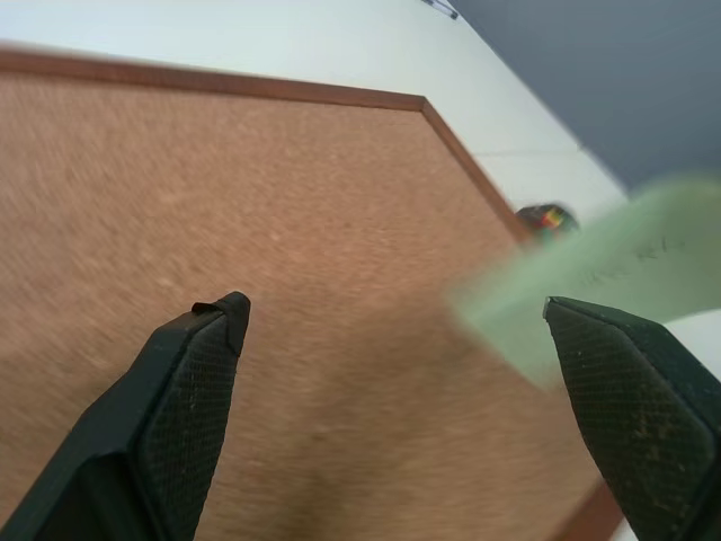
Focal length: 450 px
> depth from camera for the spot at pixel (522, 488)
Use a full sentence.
The range from the camera to the spot at pixel (522, 488) is 183 mm.
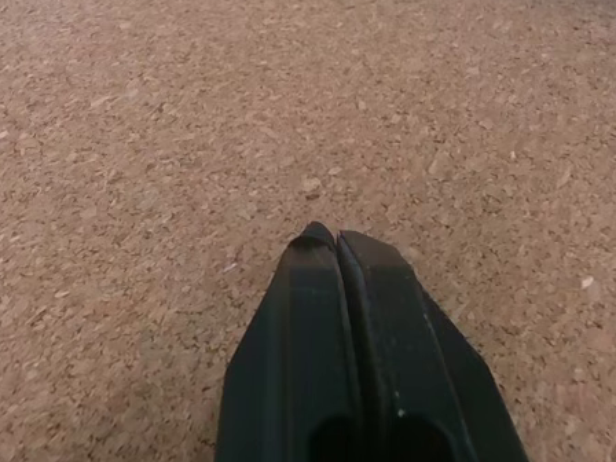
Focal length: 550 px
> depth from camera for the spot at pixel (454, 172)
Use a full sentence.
The range from the camera to the spot at pixel (454, 172) is 122 mm.
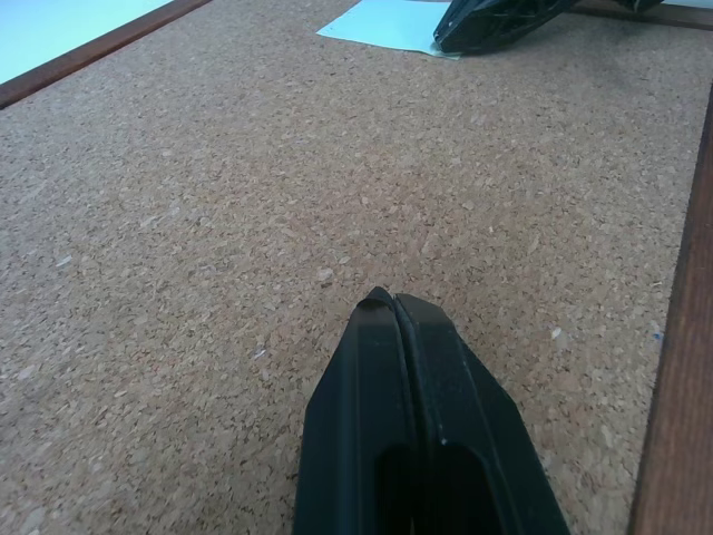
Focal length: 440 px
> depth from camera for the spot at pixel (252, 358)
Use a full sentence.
The range from the camera to the spot at pixel (252, 358) is 101 mm.
